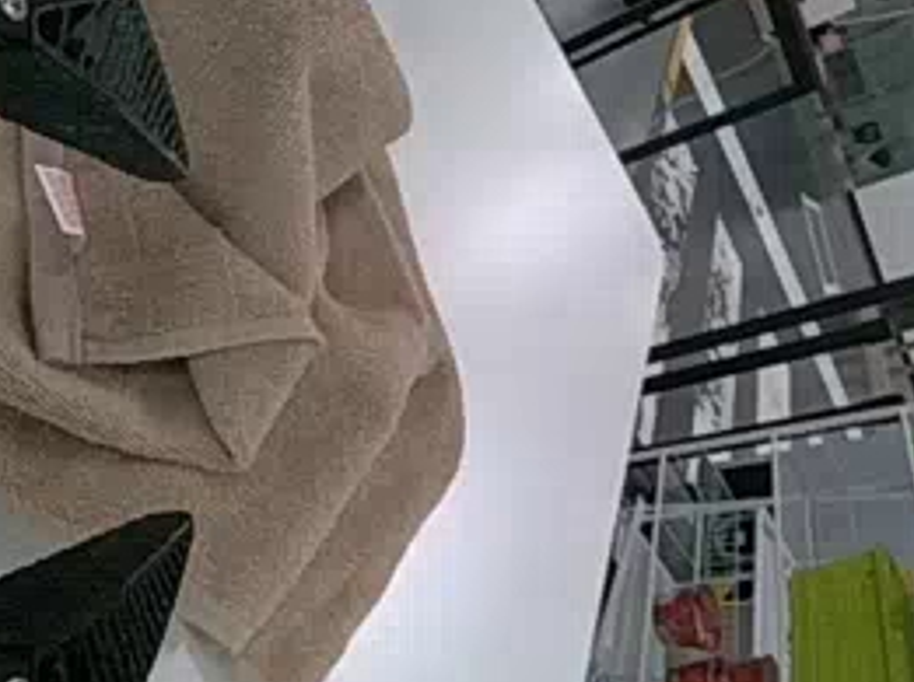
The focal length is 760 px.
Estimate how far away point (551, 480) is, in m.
0.541
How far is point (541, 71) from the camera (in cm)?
71.5
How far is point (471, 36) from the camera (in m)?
0.613
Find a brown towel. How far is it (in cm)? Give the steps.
Location: (152, 347)
Opposite edges: (15, 504), (363, 0)
Span in pixels = √((363 - 15)² + (504 - 0)²) = 612 px
Real span ≈ 23.1 cm
Depth = focal length × real span / span in pixels = 760 × 23.1 / 612 = 28.7 cm
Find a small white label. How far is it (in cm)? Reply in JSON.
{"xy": [57, 187], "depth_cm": 26.6}
